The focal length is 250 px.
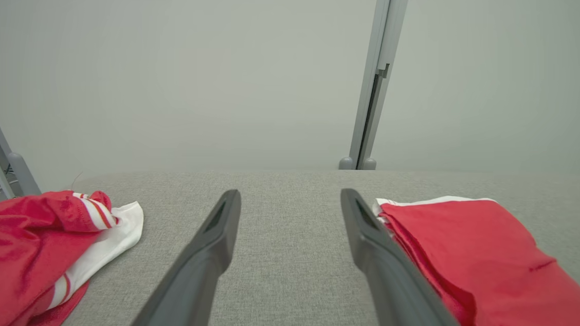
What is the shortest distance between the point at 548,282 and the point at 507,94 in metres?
0.719

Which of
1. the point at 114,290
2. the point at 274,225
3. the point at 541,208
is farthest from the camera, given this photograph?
the point at 541,208

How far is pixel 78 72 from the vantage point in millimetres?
624

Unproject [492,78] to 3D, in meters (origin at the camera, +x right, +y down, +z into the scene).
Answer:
(0.544, -0.228, 0.663)

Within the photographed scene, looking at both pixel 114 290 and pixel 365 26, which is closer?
pixel 114 290

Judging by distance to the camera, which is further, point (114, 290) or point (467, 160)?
point (467, 160)

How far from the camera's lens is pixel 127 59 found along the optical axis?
0.617 meters

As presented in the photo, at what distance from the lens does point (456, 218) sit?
8.64 inches

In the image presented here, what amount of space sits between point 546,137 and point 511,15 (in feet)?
1.374

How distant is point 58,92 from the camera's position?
64.3 cm

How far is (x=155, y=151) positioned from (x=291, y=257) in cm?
63.7

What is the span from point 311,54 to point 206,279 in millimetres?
638

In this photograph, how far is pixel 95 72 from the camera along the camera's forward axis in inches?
24.64

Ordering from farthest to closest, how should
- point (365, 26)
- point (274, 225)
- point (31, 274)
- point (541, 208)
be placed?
point (365, 26) → point (541, 208) → point (274, 225) → point (31, 274)

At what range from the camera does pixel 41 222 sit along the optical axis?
0.203m

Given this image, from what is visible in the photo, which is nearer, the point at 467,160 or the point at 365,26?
the point at 365,26

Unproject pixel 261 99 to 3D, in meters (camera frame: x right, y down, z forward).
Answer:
(-0.074, -0.166, 0.675)

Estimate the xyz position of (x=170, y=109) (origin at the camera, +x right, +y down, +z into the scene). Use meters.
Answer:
(-0.312, -0.140, 0.677)

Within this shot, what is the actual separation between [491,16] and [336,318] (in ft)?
2.521

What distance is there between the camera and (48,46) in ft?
1.942

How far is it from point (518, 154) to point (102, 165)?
1.287 m

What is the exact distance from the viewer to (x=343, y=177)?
15.74 inches

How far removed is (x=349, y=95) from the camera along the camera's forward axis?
26.76 inches
